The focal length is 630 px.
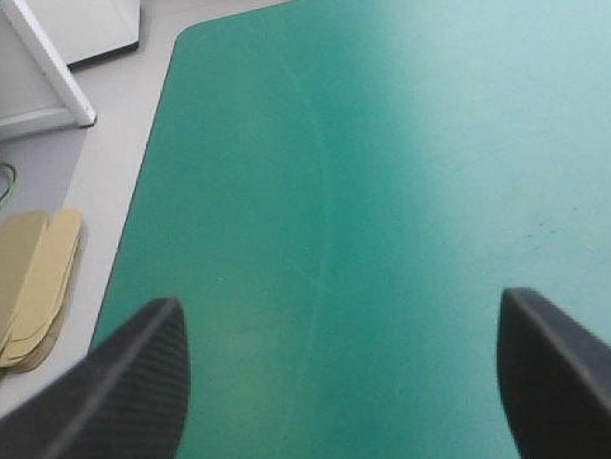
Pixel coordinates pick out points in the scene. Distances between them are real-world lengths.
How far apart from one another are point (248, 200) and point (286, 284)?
11.0cm

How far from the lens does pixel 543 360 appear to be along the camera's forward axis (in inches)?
3.80

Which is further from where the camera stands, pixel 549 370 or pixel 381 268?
pixel 381 268

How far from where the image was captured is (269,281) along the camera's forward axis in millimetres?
524

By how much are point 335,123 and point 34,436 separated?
1.773 ft

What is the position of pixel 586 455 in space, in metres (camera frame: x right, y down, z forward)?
(0.037, 0.029, 0.084)

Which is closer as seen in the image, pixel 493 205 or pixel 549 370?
pixel 549 370

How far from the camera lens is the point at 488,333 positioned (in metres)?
0.421

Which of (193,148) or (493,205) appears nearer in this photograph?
(493,205)

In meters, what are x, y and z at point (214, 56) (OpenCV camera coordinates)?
(-0.111, -0.210, 0.754)

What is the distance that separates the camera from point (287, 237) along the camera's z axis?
0.543 metres

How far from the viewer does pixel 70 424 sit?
0.081 m

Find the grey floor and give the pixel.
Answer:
(109, 127)

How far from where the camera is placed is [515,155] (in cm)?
49.3

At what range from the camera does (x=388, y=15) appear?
26.16 inches

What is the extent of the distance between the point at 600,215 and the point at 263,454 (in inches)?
11.15

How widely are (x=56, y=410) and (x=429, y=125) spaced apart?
49.9cm

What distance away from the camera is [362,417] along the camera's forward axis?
0.426 m
